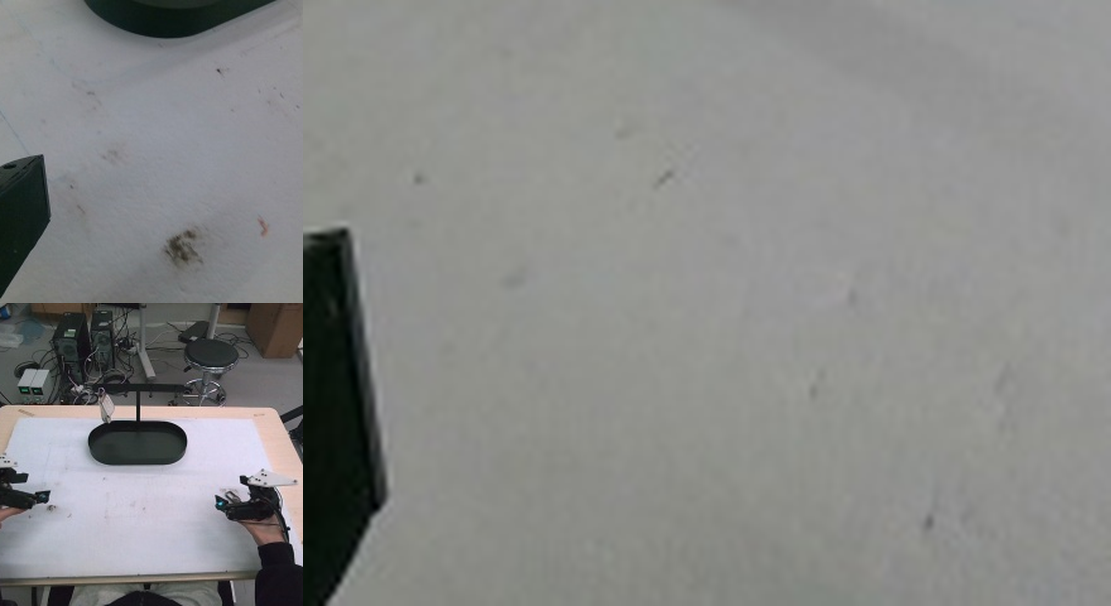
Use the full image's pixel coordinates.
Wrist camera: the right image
point (x=533, y=3) z-depth ... 25.1 centimetres.
estimated depth of point (x=450, y=292) ... 20.4 centimetres.
camera range to point (x=489, y=508) ... 17.8 centimetres.
point (x=752, y=558) z distance from camera ... 16.9 centimetres.
greater camera distance (point (x=713, y=464), point (x=640, y=24)) ... Point (x=640, y=24).
point (x=395, y=286) depth (from camera) ... 20.6 centimetres.
